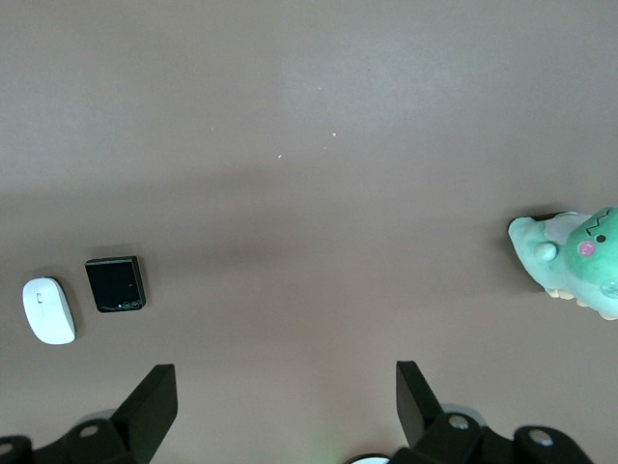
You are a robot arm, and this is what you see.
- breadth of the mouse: 2.5 in.
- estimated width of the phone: 3.0 in.
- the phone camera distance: 21.7 in.
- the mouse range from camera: 21.7 in.
